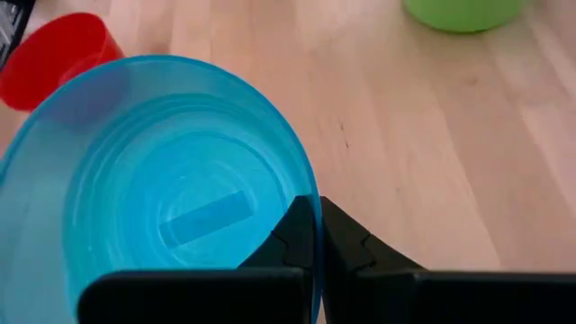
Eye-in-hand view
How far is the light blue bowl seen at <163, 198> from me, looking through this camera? 14.1 cm.
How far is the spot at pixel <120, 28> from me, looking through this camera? 35.2 cm.
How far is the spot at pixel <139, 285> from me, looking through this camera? 3.3 cm.
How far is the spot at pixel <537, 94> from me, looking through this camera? 20.7 cm.
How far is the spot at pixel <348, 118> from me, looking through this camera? 23.5 cm.
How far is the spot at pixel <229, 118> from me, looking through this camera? 13.3 cm.
